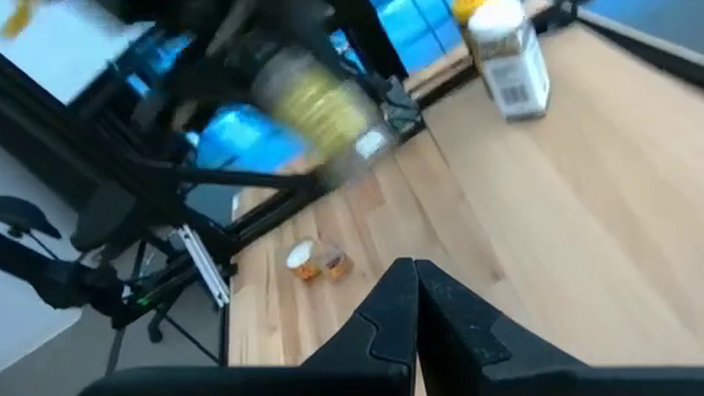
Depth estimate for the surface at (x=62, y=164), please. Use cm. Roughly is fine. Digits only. 255
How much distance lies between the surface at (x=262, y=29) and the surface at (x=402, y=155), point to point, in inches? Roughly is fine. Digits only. 19
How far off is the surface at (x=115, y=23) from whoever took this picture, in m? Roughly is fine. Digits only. 0.24
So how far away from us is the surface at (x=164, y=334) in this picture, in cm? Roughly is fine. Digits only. 208
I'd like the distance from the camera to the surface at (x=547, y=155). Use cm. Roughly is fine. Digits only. 37
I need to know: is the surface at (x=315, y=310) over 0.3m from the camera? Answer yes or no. yes
